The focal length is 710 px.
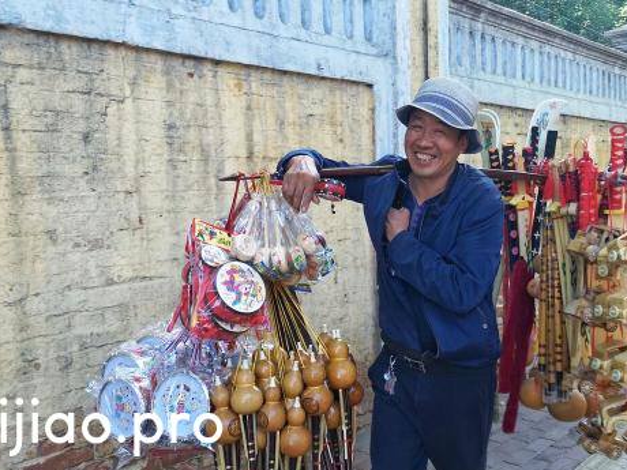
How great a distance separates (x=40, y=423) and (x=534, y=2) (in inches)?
509

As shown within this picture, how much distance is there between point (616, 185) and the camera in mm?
3110

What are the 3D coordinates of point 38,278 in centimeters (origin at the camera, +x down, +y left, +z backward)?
(19, 122, -315)

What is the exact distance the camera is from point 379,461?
2.66 meters

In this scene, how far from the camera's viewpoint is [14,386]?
3.11 meters

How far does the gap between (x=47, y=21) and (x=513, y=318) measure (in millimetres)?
2453

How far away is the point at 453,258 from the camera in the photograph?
237cm

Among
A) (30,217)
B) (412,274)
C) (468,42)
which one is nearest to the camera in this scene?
(412,274)

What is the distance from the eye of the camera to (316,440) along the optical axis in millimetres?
2604

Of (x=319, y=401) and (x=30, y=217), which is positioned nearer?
(x=319, y=401)

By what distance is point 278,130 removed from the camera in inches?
169

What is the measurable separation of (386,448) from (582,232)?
1.27 m

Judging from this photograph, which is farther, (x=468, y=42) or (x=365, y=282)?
(x=468, y=42)

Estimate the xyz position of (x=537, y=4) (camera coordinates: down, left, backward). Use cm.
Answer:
(-445, -433, -1358)

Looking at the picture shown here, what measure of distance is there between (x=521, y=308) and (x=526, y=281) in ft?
0.43

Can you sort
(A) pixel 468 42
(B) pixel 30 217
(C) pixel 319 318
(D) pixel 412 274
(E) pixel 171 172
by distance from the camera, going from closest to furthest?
1. (D) pixel 412 274
2. (B) pixel 30 217
3. (E) pixel 171 172
4. (C) pixel 319 318
5. (A) pixel 468 42

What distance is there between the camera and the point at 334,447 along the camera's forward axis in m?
2.67

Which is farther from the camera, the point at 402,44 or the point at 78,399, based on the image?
the point at 402,44

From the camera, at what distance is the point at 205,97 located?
3.84m

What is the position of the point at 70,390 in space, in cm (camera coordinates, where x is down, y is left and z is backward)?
(73, 114, -332)

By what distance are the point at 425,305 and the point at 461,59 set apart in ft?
13.2

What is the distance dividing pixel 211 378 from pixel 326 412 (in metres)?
0.43

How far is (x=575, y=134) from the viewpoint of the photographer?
7.75 m
